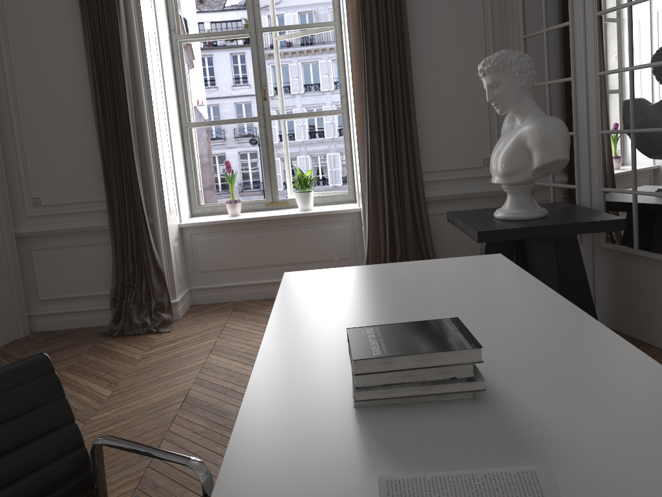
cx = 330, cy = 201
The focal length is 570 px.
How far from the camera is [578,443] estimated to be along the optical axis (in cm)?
95

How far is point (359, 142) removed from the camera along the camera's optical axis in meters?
4.16

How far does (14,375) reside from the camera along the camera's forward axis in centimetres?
106

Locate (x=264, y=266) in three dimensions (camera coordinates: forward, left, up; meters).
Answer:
(4.72, 0.55, -0.53)

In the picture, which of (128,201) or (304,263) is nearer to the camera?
(128,201)

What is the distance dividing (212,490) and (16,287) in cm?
389

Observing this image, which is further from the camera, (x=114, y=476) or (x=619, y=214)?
(x=619, y=214)

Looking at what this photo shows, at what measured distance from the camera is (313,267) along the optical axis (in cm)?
472

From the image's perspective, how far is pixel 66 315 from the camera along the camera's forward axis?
4378 mm

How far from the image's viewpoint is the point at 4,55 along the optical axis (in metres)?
4.17

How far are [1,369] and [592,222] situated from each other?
2657mm

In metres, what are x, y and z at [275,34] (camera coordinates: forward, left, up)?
(5.28, 0.51, 1.54)

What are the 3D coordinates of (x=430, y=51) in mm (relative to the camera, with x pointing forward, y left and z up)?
(4188, -727, 1103)

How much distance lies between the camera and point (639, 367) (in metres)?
1.21

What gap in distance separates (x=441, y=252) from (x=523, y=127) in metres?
1.57

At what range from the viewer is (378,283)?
206 centimetres

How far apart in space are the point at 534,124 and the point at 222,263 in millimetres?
2791

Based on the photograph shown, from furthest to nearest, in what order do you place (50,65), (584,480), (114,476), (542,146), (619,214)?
(50,65)
(619,214)
(542,146)
(114,476)
(584,480)

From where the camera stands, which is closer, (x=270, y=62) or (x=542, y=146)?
(x=542, y=146)

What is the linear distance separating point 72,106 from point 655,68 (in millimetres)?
3797

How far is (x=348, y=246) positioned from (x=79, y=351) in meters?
2.12

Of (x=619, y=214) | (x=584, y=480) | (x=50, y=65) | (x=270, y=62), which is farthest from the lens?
(x=270, y=62)

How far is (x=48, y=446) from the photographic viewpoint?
1.06 meters
